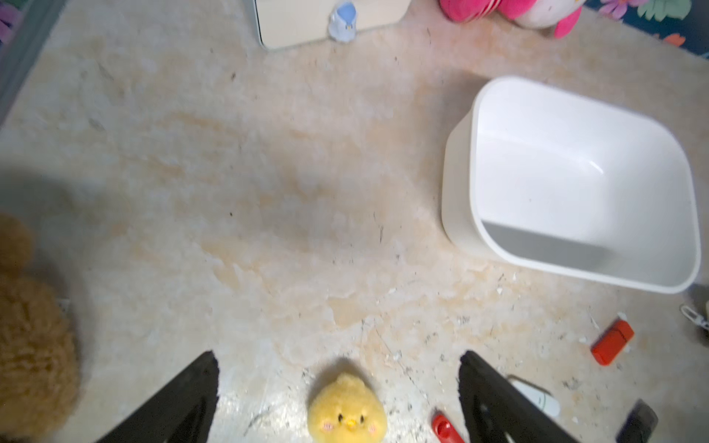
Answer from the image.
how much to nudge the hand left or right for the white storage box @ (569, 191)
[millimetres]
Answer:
Roughly 262 mm to the right for the white storage box @ (569, 191).
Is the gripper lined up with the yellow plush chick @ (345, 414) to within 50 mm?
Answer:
no
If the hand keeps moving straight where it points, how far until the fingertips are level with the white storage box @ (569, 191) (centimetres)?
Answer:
Still 21.4 cm.
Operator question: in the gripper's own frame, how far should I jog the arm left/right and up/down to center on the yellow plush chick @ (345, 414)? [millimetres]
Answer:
The sideways and vertical offset from the gripper's axis to the yellow plush chick @ (345, 414) is 2 mm to the left and 122 mm down.
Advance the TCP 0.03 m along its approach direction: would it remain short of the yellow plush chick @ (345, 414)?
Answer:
yes
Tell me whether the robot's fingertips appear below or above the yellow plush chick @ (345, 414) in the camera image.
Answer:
In the camera image, the robot's fingertips are above the yellow plush chick @ (345, 414).
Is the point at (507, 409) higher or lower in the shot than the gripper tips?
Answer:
The point at (507, 409) is lower in the shot.
